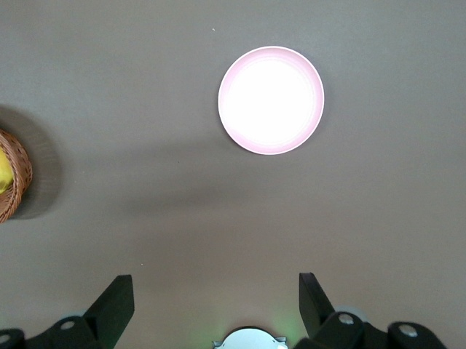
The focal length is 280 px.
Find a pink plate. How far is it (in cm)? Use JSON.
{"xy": [271, 94], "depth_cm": 53.0}
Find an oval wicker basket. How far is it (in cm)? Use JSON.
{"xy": [10, 198], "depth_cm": 56.1}
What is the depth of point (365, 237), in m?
0.605
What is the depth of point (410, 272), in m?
0.622
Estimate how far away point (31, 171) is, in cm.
58.3
